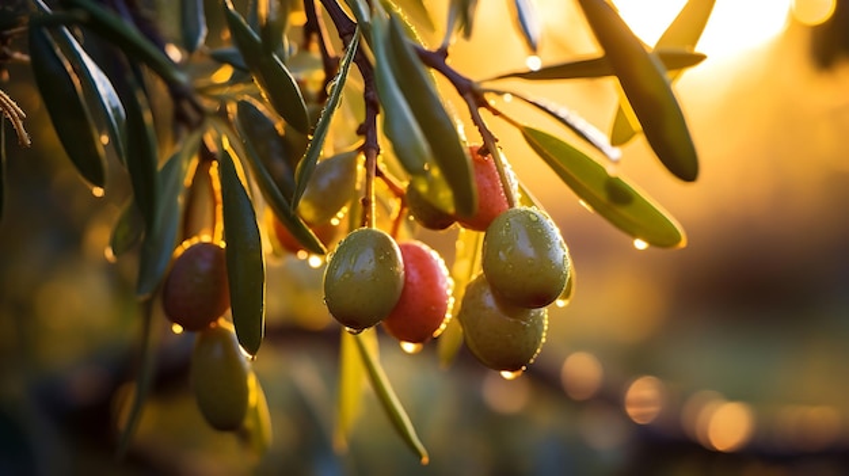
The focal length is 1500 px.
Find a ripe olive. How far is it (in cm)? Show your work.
Location: (220, 377)
Opposite edges: (213, 326), (228, 430)
Size in the image = sqrt((228 - 213)**2 + (430 - 326)**2) = 105 px
Physical size ~ 2.5 cm
Distance from the camera = focal length * physical size / size in the image = 1500 * 2.5 / 105 = 35.7 cm
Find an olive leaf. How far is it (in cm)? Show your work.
Location: (604, 67)
Opposite edges: (484, 80), (704, 56)
Size in the image = sqrt((704 - 484)**2 + (80 - 56)**2) = 221 px
Physical size ~ 4.5 cm
Distance from the camera = focal length * physical size / size in the image = 1500 * 4.5 / 221 = 30.5 cm
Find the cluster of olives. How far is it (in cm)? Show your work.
Location: (427, 282)
Opposite edges: (324, 285), (568, 269)
Size in the image = sqrt((568 - 324)**2 + (285 - 269)**2) = 245 px
Physical size ~ 4.9 cm
Distance from the camera = focal length * physical size / size in the image = 1500 * 4.9 / 245 = 30.0 cm
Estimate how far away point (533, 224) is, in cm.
29.2
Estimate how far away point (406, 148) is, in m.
0.252
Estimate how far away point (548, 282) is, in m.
0.289
